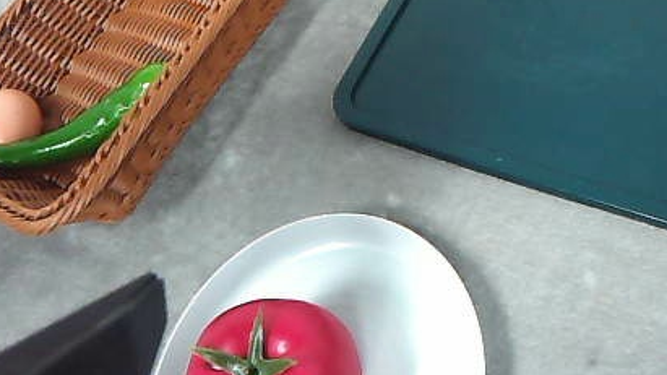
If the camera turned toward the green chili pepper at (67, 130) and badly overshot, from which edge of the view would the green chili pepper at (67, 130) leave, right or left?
right
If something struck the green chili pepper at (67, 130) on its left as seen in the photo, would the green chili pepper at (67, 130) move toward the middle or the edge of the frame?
the middle
